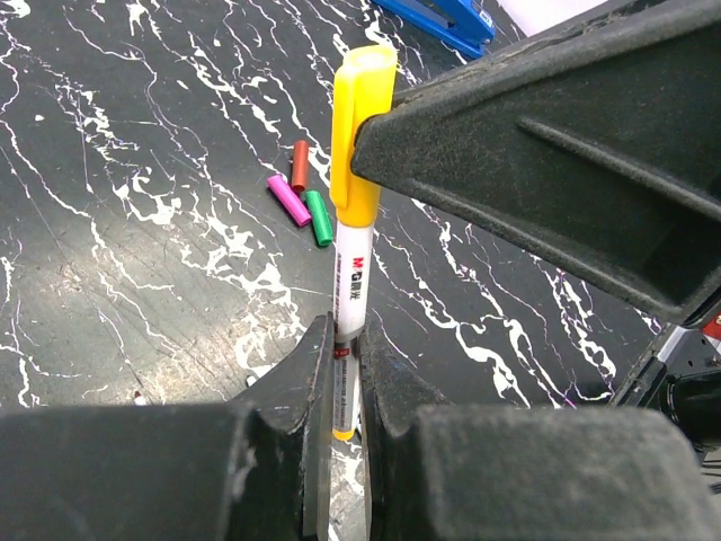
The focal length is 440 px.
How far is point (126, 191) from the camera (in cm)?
29.3
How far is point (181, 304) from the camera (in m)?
0.28
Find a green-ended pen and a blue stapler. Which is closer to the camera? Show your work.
Green-ended pen: at (313, 200), depth ≈ 33.4 cm
Blue stapler: at (459, 23), depth ≈ 48.1 cm
Comparison: 33.4 < 48.1
Closer to the camera: green-ended pen
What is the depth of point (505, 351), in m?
0.36
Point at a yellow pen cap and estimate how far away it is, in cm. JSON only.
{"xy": [366, 73], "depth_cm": 9.2}
